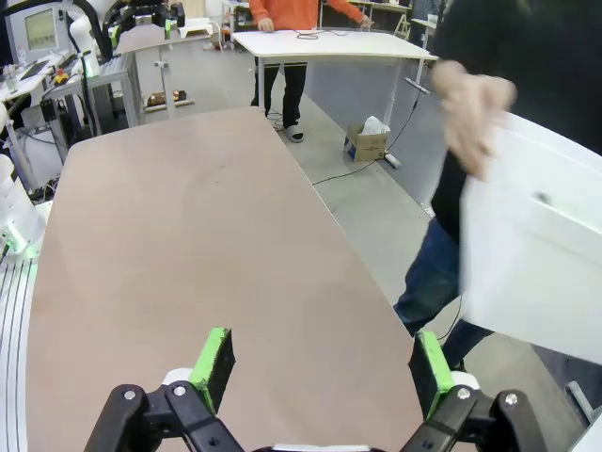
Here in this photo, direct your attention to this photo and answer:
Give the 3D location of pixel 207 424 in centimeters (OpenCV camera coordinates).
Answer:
(-2.7, 5.3, 8.4)

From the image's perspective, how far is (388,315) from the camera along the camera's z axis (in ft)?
1.69

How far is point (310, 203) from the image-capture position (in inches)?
27.46

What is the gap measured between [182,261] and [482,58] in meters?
0.64

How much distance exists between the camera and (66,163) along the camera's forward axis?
78.0 centimetres

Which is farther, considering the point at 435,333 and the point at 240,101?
the point at 240,101

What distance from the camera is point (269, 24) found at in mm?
1904

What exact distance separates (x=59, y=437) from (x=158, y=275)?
0.32m

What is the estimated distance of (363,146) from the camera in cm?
244.4

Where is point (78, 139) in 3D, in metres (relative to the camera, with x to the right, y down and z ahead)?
(-1.669, -0.742, 2.079)

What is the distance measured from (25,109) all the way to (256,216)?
2362 millimetres

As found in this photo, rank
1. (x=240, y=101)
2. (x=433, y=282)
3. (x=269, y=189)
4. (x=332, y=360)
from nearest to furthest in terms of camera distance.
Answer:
(x=332, y=360) → (x=269, y=189) → (x=433, y=282) → (x=240, y=101)

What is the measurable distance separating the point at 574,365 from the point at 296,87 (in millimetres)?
2614

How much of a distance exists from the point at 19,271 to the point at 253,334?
702mm

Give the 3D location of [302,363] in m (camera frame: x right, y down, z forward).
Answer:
(0.002, 0.174, 0.452)

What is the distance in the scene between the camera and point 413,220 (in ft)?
6.91

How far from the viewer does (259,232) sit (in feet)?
2.06

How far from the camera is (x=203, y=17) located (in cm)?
189.7

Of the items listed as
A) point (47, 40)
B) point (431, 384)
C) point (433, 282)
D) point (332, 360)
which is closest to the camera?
point (431, 384)

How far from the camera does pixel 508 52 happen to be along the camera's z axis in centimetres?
42.2

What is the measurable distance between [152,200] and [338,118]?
272.9 cm

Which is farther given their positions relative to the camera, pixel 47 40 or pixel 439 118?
pixel 439 118

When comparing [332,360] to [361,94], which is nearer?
[332,360]
